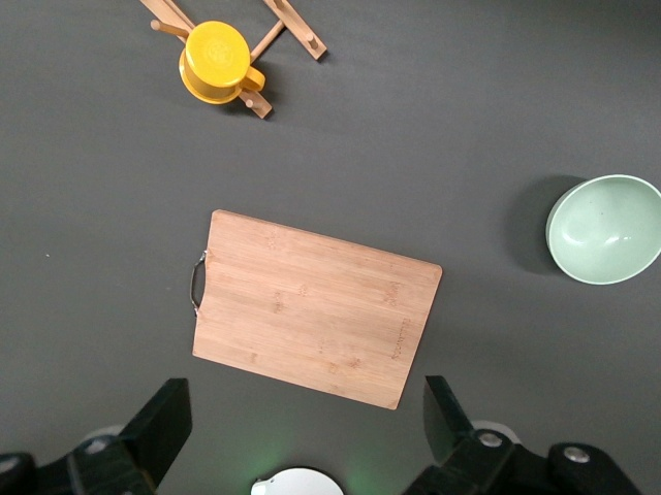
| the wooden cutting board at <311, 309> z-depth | 58.5 cm |
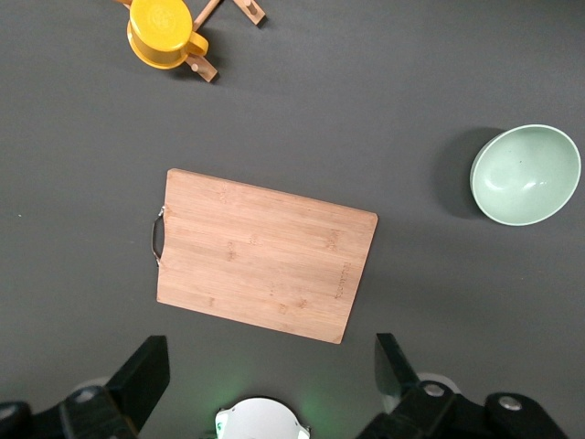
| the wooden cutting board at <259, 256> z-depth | 57.4 cm |
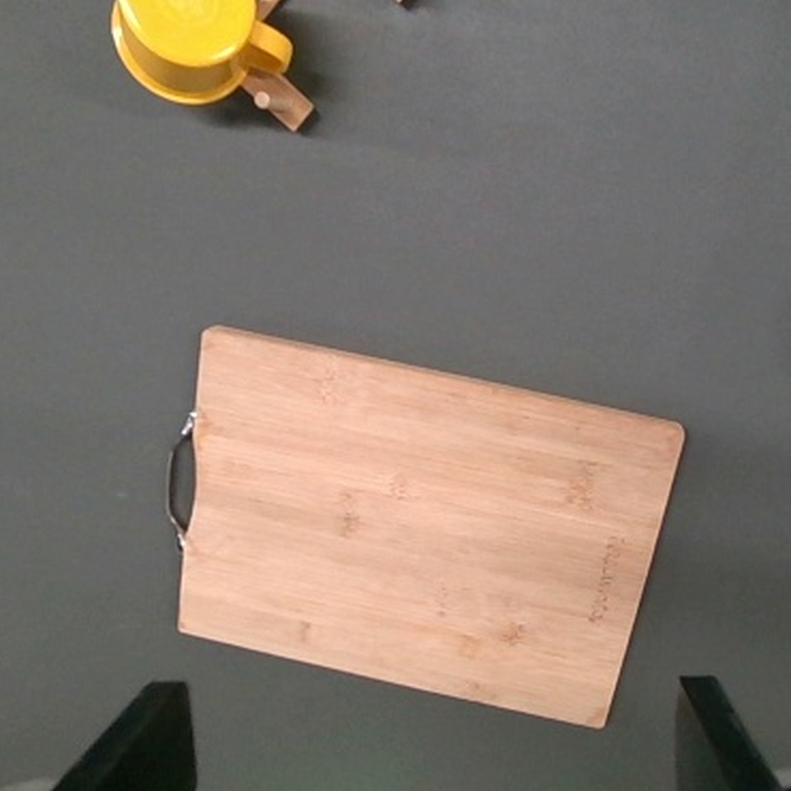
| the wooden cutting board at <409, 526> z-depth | 58.3 cm |
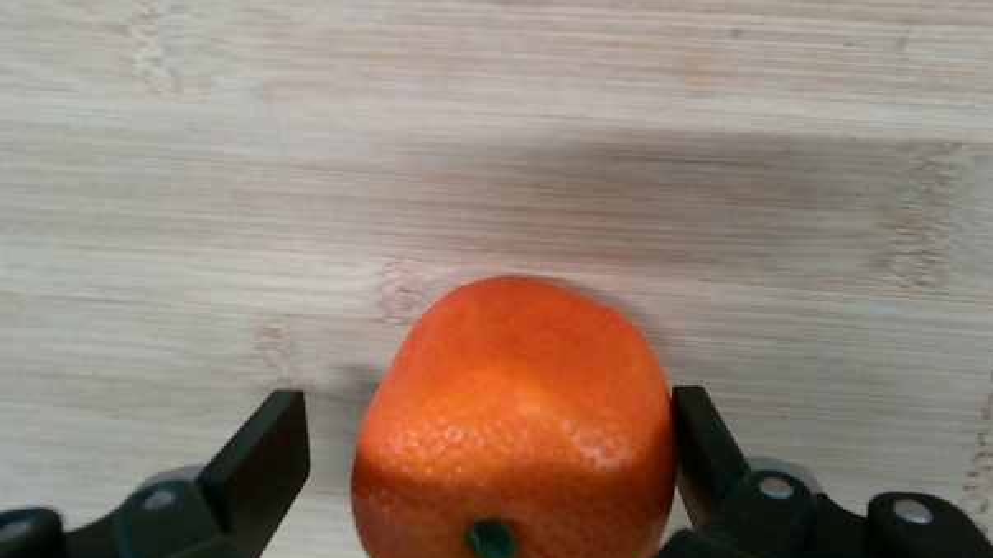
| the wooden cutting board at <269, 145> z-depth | 15.4 cm |
